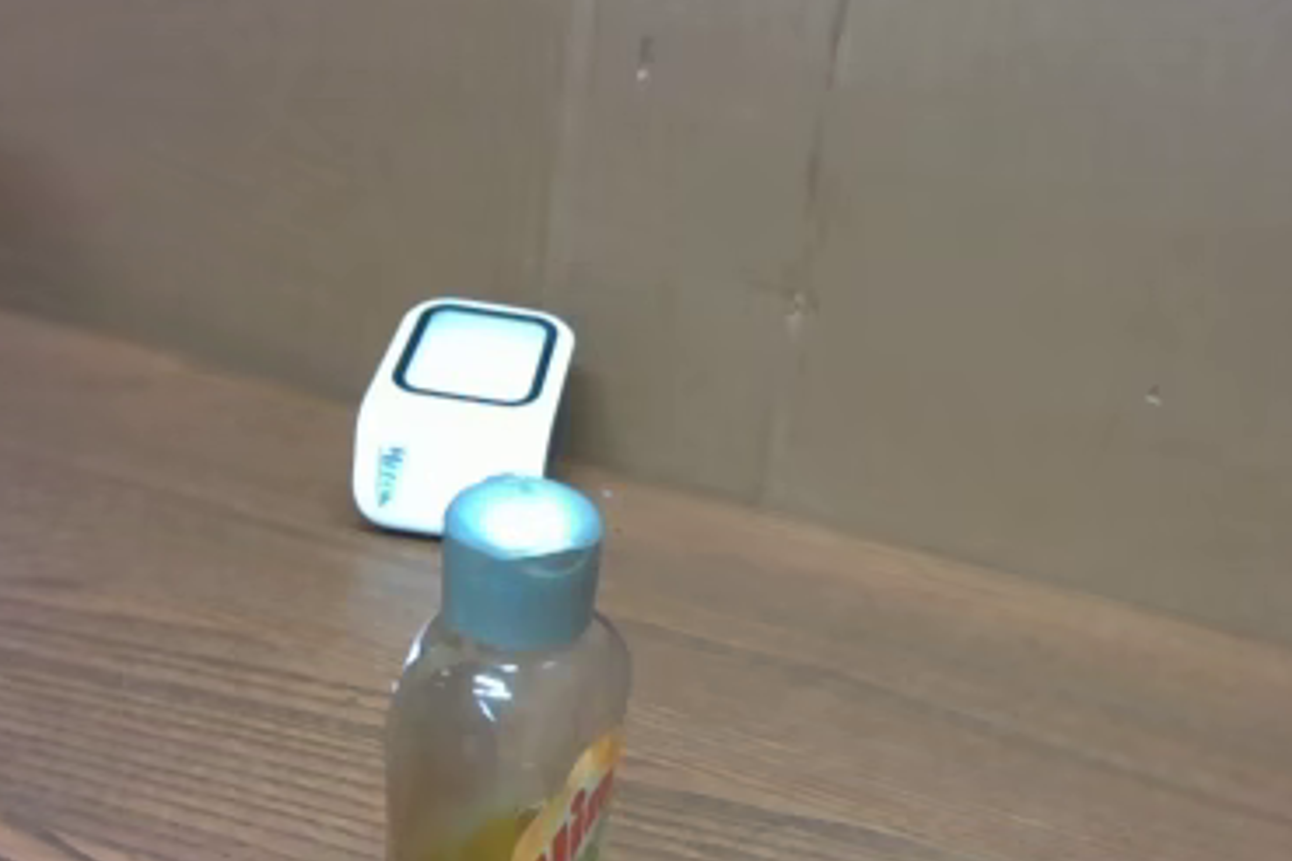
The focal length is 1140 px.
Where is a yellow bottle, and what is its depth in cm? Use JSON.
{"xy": [509, 698], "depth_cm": 22.2}
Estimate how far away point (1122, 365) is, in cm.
58.0
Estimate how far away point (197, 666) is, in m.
0.431
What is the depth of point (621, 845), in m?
0.381
